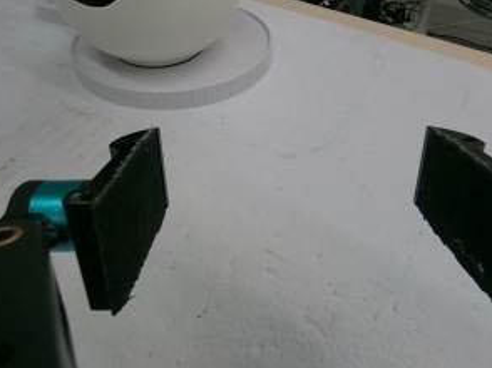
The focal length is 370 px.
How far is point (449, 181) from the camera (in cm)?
9.4
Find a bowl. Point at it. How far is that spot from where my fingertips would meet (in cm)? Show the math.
Where the fingertips would meet: pixel (290, 191), depth ≈ 11.2 cm
Bowl: pixel (151, 12), depth ≈ 22.3 cm
Ahead = object depth - fingertip depth = 22.3 - 11.2 = 11.1 cm
Right of the fingertips ≈ -7.7 cm
Down from the fingertips ≈ -10.4 cm
Distance = sqrt(ahead^2 + right^2 + down^2) = sqrt(11.1^2 + (-7.7)^2 + (-10.4)^2) = 17.0 cm
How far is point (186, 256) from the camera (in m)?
0.183
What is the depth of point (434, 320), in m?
0.165
